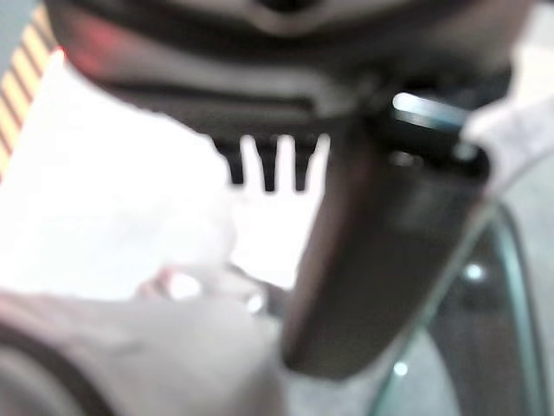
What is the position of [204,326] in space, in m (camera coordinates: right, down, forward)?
(-0.031, 0.039, 0.097)

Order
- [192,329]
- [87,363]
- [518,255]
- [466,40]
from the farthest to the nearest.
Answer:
[518,255], [192,329], [87,363], [466,40]

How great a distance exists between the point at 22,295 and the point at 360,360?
0.338ft

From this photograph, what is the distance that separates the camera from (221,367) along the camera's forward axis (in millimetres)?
93

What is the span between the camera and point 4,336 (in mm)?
61

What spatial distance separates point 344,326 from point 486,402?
0.622ft

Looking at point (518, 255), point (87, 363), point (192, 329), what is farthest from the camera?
point (518, 255)

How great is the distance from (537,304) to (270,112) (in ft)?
1.03

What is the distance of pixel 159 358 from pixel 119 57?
0.08 m

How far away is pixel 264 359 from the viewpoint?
0.10m

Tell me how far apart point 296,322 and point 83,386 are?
2.28 inches

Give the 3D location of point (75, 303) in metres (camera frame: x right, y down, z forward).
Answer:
(-0.065, 0.026, 0.080)

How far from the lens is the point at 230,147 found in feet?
0.41

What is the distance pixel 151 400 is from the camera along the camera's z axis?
0.07 m

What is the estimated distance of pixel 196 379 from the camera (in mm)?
86

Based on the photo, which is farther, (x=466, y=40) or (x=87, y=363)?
(x=87, y=363)

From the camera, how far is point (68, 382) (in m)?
0.06

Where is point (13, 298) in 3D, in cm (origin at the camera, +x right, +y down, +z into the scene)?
(-7.7, 2.2, 7.2)

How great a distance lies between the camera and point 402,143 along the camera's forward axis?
0.05m

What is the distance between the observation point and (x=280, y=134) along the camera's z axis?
6.6 centimetres

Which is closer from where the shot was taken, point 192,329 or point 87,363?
point 87,363

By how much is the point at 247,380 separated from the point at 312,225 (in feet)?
0.21

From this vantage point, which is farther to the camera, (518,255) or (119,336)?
(518,255)
